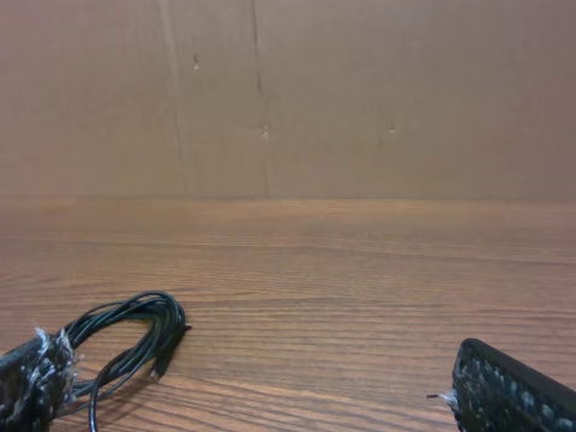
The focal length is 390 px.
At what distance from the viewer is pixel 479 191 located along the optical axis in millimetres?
590

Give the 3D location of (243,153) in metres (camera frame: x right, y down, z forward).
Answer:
(-0.074, -0.103, 0.633)

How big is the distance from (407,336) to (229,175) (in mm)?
404

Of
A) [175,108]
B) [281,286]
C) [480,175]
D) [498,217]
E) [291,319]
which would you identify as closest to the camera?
[291,319]

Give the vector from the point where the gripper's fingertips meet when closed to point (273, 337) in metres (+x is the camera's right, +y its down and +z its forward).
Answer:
(-0.009, 0.079, 0.266)

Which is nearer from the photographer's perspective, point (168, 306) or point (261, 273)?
point (168, 306)

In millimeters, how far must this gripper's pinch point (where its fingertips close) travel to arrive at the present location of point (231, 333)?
290

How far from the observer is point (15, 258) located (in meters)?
0.528

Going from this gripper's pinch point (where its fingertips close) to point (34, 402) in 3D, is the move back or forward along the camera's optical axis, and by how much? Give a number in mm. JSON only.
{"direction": "back", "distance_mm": 19}

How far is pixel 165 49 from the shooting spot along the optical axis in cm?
58.6

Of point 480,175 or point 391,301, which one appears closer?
point 391,301

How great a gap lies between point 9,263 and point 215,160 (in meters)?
0.336

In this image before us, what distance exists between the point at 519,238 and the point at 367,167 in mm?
222

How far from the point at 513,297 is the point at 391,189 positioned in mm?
260

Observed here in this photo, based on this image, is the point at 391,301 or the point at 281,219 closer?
the point at 391,301

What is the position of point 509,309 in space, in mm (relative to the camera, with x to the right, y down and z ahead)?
(208, 88, 376)

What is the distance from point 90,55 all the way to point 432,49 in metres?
0.520

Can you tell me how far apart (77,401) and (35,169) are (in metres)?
0.577

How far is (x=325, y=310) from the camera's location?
0.390m

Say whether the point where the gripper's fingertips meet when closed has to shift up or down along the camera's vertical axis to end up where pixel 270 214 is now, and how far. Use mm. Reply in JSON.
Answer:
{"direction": "up", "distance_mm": 37}

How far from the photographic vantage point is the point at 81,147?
2.239 ft

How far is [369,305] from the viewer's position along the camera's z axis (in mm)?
394

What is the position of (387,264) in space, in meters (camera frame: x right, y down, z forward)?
(0.113, 0.056, 0.456)

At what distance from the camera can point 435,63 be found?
0.530 meters

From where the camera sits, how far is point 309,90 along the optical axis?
57.4 centimetres

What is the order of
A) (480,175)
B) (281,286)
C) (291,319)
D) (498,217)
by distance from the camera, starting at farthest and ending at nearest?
(480,175) > (498,217) > (281,286) > (291,319)

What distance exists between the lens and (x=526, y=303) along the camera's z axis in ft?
1.253
